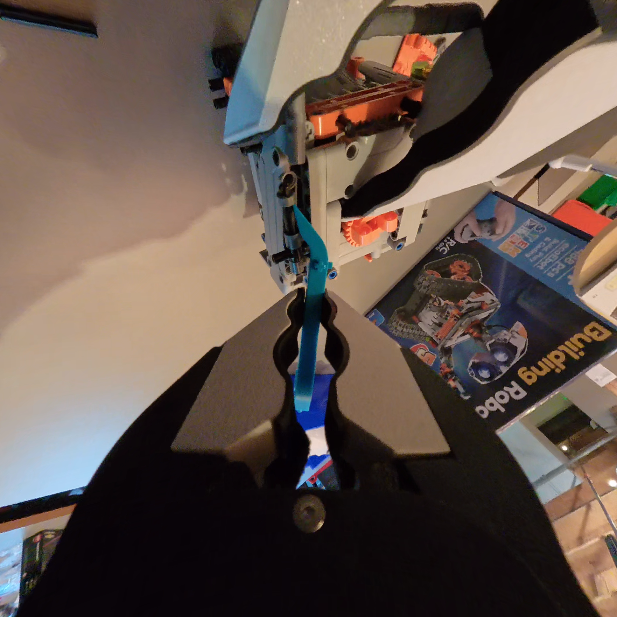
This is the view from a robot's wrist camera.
Give me the depth of the surface at [548, 286]. A rough figure will do.
Answer: ~32 cm
The surface at [56, 602] is how far from the surface at [6, 603]? A rough figure will do.
Answer: ~246 cm
The surface at [56, 602] or the surface at [6, 603]: which one is farther away from the camera?
Answer: the surface at [6, 603]
Can you measure the surface at [40, 409] to the surface at [548, 286]? A rough figure will do.
Answer: ~53 cm
How far is the surface at [23, 125] to the surface at [591, 104]? A rough figure will do.
Answer: ~22 cm
What's the range from the camera to the surface at [23, 125]? A rough figure will do.
Answer: ~14 cm
Give me the range from the camera to the surface at [243, 202]. A rough figure will do.
Answer: ~22 cm
Let me know the depth of the surface at [40, 409]. A rough figure will do.
Answer: ~25 cm
